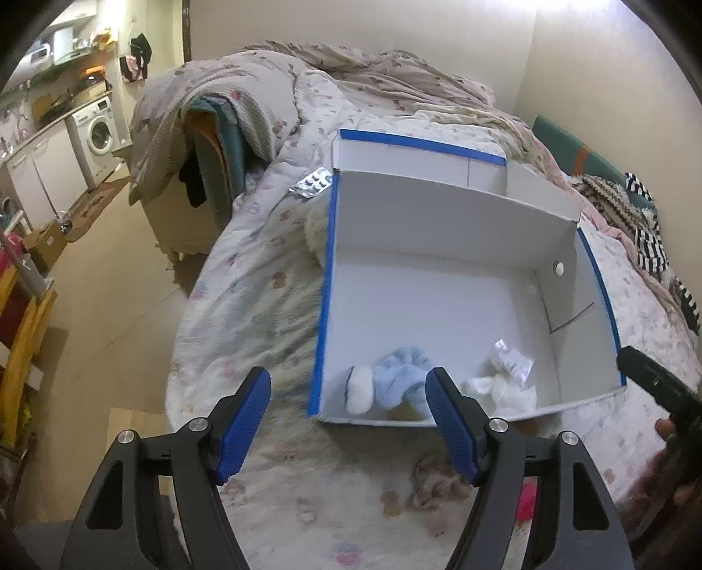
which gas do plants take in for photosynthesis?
carbon dioxide

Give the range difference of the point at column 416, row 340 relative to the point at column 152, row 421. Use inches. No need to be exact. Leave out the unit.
-8

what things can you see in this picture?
there's a white box with blue edges holding a few small items, a printed bedspread, rumpled blankets, a pill blister pack, a washing machine and a black gripper with blue pads.

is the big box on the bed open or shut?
it's open

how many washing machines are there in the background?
just one

